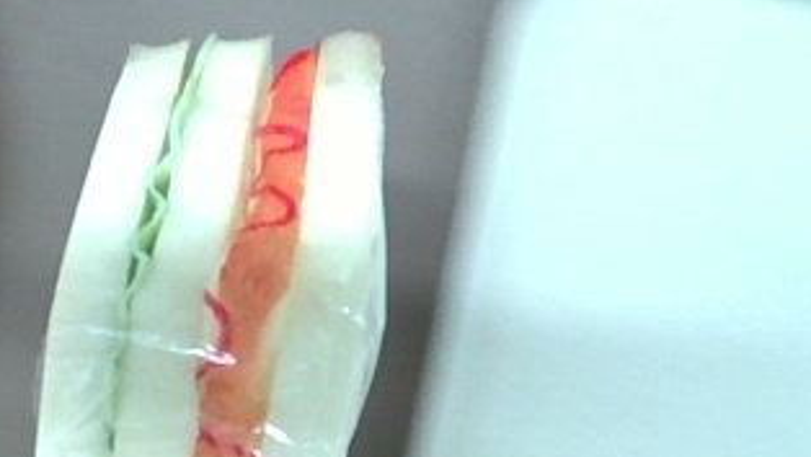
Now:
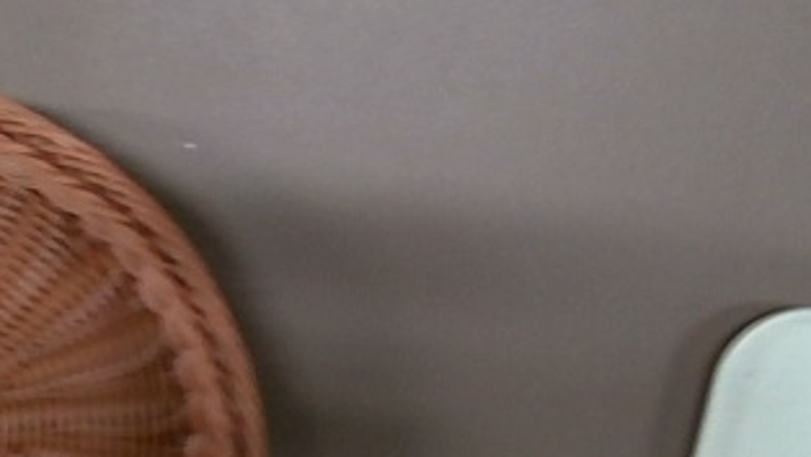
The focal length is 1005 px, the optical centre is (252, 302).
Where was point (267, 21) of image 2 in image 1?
out of view
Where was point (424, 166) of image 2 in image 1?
out of view
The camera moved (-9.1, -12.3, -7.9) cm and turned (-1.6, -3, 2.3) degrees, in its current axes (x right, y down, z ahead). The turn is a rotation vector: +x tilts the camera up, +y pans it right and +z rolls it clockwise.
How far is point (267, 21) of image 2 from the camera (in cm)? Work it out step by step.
Same point in image 1: out of view, so can't triangulate
Estimated depth ≈ 39.2 cm
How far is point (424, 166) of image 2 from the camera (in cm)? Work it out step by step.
Same point in image 1: out of view, so can't triangulate
Estimated depth ≈ 39.8 cm
